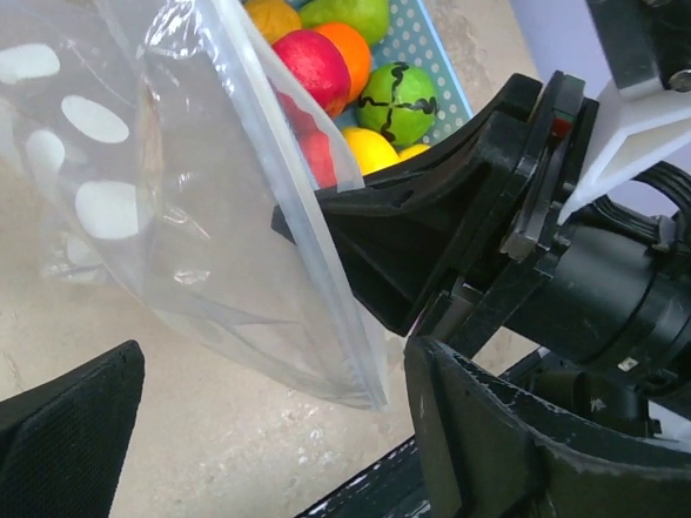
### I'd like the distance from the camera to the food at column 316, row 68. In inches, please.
15.5 inches.

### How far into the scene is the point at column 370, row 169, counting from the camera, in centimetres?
47.2 centimetres.

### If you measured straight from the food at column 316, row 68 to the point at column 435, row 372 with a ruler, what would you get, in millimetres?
325 millimetres.

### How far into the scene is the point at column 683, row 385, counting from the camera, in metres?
0.163 metres.

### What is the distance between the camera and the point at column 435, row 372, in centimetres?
12.3 centimetres.

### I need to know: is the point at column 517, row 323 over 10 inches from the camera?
Nope.

